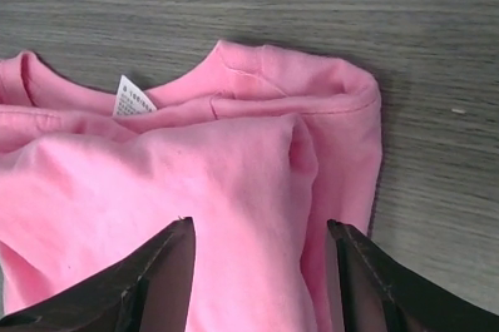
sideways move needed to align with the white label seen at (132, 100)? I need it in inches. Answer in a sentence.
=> The left-right offset of the white label seen at (132, 100) with respect to the end effector is 2.6 in to the left.
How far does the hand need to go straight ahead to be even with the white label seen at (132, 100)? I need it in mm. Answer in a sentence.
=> Looking down the gripper's axis, the fingertips are behind the white label seen at (132, 100) by 101 mm.
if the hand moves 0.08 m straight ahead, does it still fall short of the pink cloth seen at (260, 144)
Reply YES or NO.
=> NO
